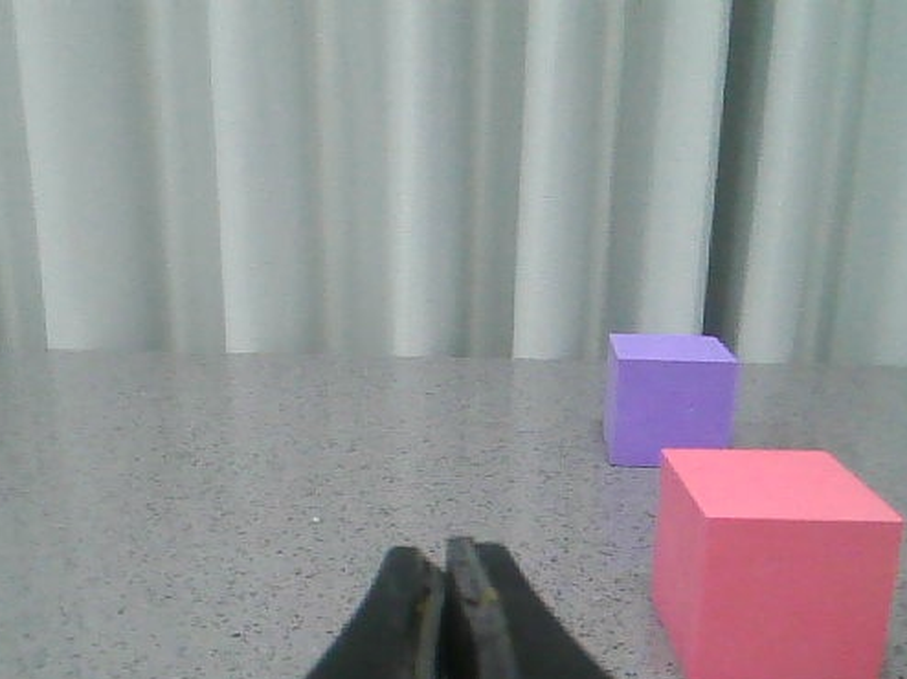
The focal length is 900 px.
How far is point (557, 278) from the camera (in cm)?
70.3
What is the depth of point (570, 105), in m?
0.669
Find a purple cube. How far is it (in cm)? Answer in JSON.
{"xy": [671, 384], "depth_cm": 46.8}
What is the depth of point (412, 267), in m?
0.698
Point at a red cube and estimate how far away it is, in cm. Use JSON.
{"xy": [777, 545], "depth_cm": 27.8}
